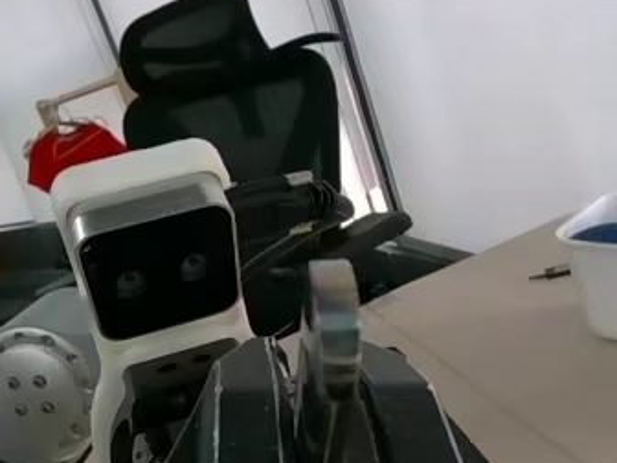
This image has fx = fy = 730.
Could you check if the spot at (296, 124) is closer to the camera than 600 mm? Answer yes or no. No.
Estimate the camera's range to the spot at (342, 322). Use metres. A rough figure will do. 0.07
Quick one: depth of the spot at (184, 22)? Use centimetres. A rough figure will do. 110
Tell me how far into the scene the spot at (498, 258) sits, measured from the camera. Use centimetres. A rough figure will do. 76
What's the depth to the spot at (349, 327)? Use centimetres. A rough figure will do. 7
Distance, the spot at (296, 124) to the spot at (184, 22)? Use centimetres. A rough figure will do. 23
